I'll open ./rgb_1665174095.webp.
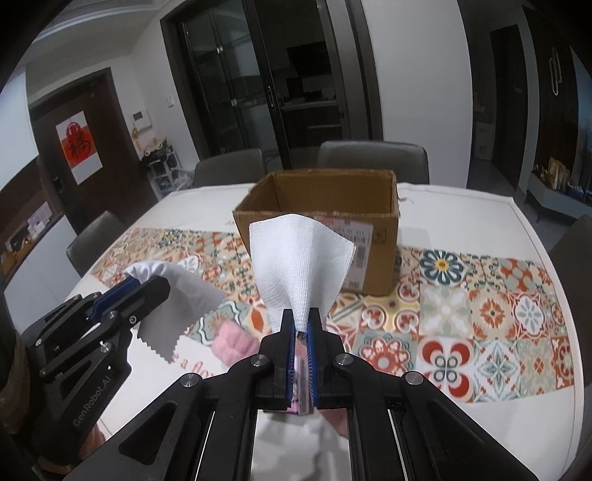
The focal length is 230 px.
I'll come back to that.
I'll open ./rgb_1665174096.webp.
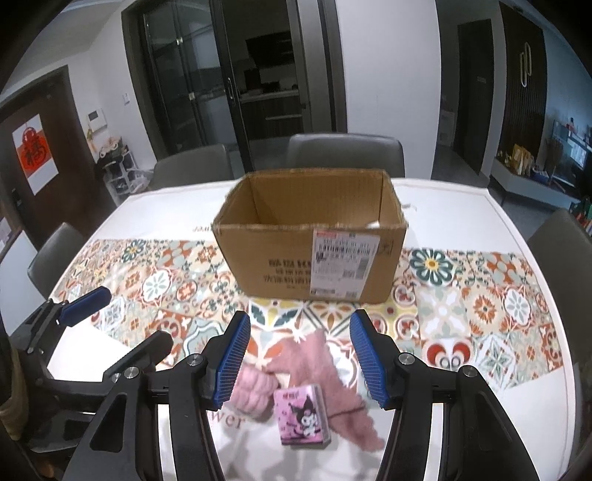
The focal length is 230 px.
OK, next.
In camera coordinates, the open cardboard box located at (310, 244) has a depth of 10.1 inches.
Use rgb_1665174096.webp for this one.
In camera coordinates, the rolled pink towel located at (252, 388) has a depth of 8.4 inches.
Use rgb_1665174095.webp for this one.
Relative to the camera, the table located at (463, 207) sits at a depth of 18.5 inches.
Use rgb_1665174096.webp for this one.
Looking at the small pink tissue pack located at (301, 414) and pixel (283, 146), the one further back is pixel (283, 146).
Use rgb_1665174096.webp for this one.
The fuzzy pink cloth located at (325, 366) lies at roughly 10.3 inches from the camera.
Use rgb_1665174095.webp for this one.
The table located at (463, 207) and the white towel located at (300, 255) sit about 22.1 inches from each other.
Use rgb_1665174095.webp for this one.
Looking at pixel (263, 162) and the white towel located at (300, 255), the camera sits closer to the white towel located at (300, 255).
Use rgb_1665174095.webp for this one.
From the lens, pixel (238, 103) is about 57.6 inches away.
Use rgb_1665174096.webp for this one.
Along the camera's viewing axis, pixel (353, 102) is 42.9 inches out.
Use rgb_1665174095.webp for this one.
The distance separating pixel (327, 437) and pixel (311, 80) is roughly 156.5 inches.
